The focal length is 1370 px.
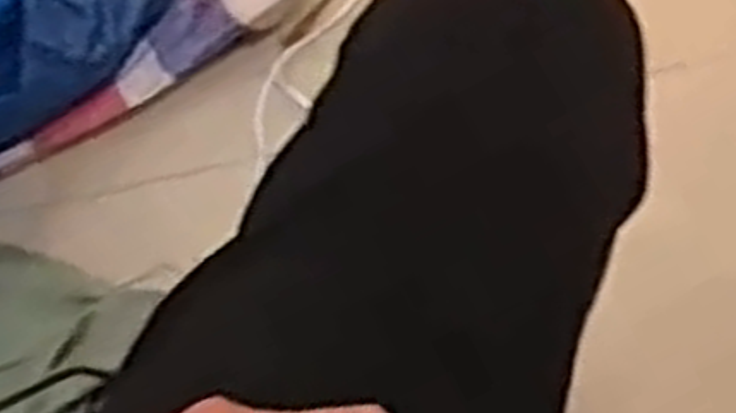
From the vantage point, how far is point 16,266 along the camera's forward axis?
1035 millimetres

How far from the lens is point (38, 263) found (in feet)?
3.400

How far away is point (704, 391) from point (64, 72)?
0.548 metres

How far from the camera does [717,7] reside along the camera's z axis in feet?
3.348

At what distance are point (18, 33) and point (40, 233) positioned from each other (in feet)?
0.520

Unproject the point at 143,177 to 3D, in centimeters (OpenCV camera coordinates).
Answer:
(-17.8, -2.4, 111.4)

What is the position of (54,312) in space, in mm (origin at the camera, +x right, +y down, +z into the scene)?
(-222, 75, 1009)

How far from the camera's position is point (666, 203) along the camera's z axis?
100.1 centimetres

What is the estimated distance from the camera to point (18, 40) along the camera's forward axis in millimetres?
1072

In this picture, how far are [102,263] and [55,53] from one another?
16.8 centimetres

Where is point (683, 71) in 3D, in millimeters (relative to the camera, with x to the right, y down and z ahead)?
(238, -102, 1012)

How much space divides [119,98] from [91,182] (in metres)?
0.070

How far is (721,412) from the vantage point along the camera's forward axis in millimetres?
974

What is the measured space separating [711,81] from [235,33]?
38.5 centimetres

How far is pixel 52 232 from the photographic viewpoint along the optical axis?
1.106m

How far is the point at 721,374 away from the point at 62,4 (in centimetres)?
57.3

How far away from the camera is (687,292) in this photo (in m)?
0.989

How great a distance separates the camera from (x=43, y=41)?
1079 mm
